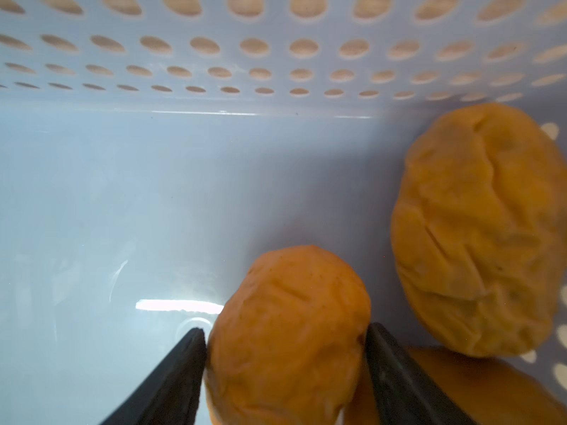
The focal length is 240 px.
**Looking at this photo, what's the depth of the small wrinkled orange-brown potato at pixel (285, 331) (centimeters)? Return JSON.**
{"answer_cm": 7.6}

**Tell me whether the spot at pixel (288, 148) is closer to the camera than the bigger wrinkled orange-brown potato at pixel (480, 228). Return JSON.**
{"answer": false}

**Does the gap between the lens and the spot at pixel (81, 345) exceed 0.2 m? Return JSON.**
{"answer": false}

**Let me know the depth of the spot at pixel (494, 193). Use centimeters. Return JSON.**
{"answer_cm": 7.5}

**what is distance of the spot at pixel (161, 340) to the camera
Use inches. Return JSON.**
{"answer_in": 5.2}

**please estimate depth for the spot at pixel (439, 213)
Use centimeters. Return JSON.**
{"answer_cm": 8.3}

